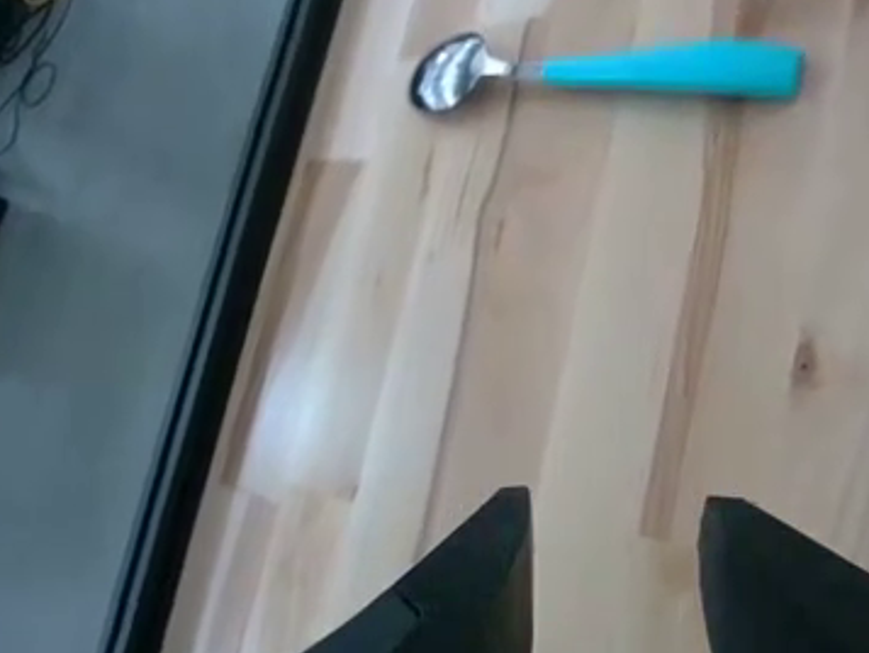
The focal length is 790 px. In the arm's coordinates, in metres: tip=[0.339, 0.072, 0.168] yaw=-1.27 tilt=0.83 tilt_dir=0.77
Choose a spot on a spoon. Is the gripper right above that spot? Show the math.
Spoon: at (719, 69)
Spot straight below the gripper: (815, 616)
Gap right in the picture ≈ -0.005 m
Gap up in the picture ≈ 0.195 m
Picture right, in the arm's axes = (cos(yaw), sin(yaw)) = (cos(-1.27), sin(-1.27)) = (0.296, -0.955)
Picture up, in the arm's axes = (-sin(yaw), cos(yaw)) = (0.955, 0.296)
Move = gap right × picture right + gap up × picture up = -0.005 × (0.296, -0.955) + 0.195 × (0.955, 0.296) = (0.185, 0.062) m
Target = tip + move = (0.339, 0.072) + (0.185, 0.062) = (0.524, 0.134) m
Distance to move = √(0.185² + 0.062²) = 0.195 m
Lined up (within 0.02 m)? 0.195 ≥ 0.02, so no
